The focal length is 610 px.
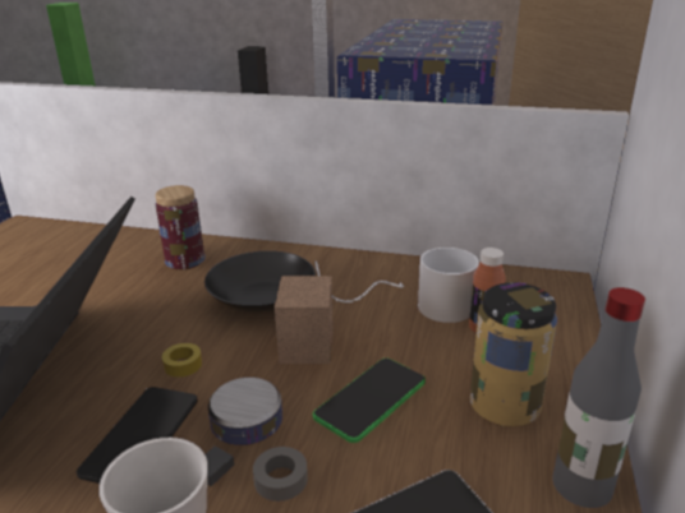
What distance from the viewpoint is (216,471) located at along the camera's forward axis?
639mm

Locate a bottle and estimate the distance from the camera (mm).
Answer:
[601,406], 547 mm

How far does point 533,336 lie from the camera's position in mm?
642

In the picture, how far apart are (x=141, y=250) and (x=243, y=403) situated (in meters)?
0.532

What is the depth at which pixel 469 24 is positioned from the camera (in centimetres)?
225.8

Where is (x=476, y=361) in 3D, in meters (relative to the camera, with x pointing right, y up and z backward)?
(0.156, -0.123, -0.704)

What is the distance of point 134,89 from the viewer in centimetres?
109.5

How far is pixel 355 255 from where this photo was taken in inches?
43.19

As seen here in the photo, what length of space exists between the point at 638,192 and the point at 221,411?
611 mm

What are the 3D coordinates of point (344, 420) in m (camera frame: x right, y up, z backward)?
(0.003, -0.192, -0.711)

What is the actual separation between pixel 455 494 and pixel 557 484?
0.108m

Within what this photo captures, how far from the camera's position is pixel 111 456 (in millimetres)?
669

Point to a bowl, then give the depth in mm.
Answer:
[253, 278], 1015 mm

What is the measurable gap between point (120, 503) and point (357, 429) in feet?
0.865

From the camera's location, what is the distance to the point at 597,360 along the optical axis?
0.546m

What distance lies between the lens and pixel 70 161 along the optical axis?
1191mm
